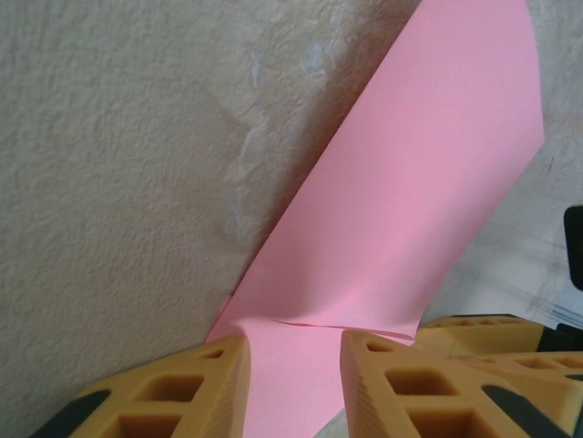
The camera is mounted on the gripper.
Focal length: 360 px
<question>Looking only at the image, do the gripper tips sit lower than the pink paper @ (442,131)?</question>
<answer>yes</answer>
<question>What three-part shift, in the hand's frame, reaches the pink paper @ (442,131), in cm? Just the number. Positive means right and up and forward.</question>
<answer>[5.2, 4.5, 5.4]</answer>
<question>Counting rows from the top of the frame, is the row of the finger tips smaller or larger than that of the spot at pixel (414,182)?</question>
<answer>larger</answer>
